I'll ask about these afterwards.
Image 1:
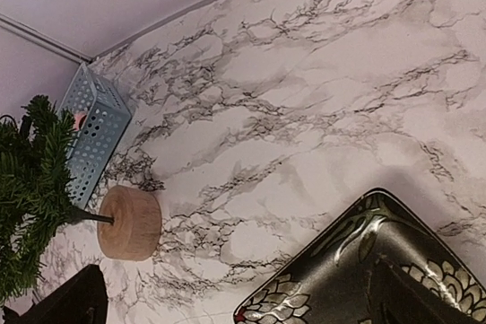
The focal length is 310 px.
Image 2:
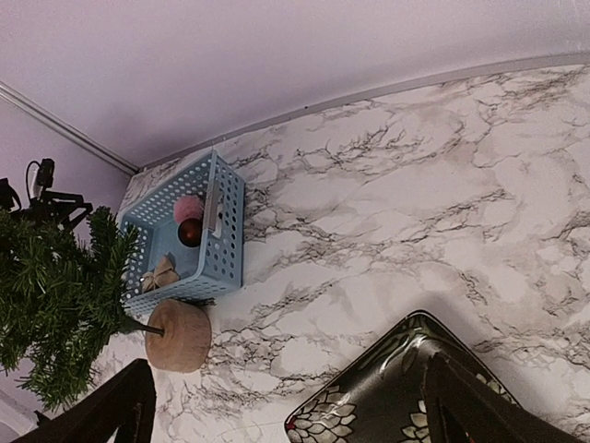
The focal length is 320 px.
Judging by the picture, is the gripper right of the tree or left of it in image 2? right
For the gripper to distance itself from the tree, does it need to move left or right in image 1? right
